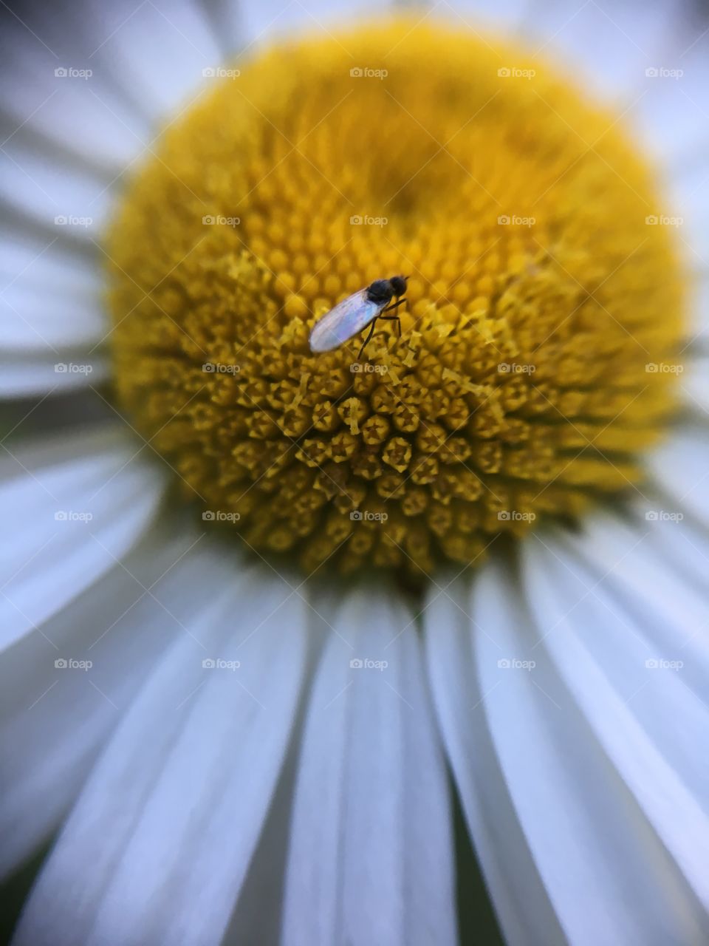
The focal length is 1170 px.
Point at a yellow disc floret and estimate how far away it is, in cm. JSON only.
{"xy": [471, 324], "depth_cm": 3.2}
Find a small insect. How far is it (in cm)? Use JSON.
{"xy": [358, 314], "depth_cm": 3.1}
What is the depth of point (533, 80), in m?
0.04
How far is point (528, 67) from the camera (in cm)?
3.6
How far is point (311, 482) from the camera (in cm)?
3.3
